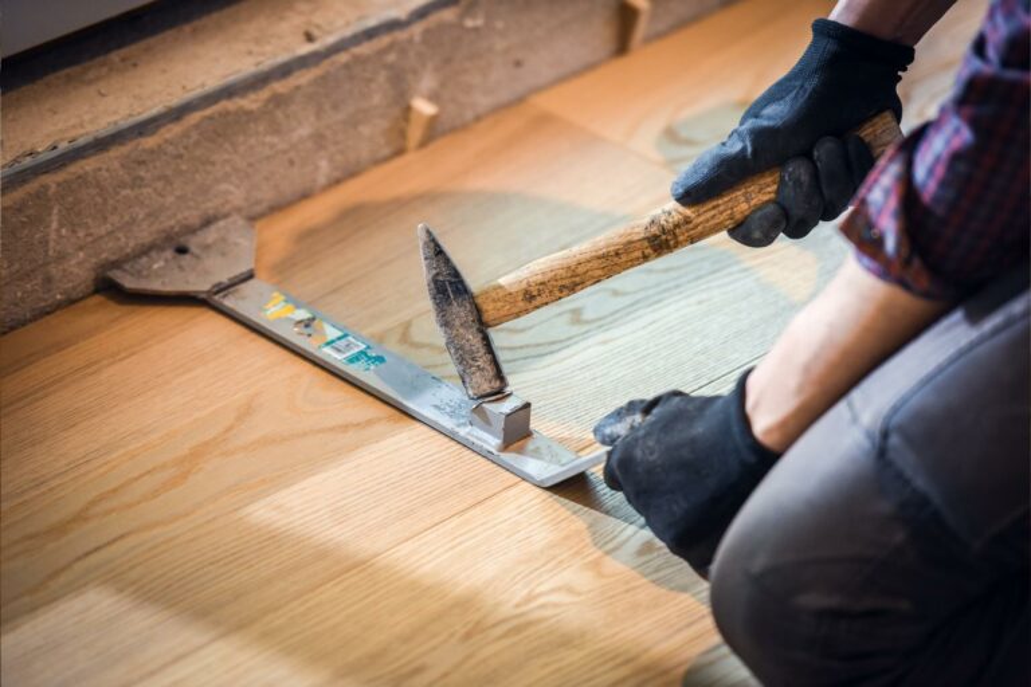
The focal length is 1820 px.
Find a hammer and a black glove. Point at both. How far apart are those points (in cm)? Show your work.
Hammer: pixel (584, 269), depth ≈ 107.5 cm
Black glove: pixel (806, 134), depth ≈ 108.0 cm
Difference in the image plane ≈ 15.4 cm
Depth difference = 108.0 - 107.5 = 0.5 cm
Total distance = √(difference in the image plane² + depth difference²) = √(15.4² + 0.5²) = 15.4 cm
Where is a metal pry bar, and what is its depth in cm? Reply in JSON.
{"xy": [345, 350], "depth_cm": 120.4}
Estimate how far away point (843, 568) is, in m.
0.926
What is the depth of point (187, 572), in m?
1.067
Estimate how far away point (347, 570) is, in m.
1.067
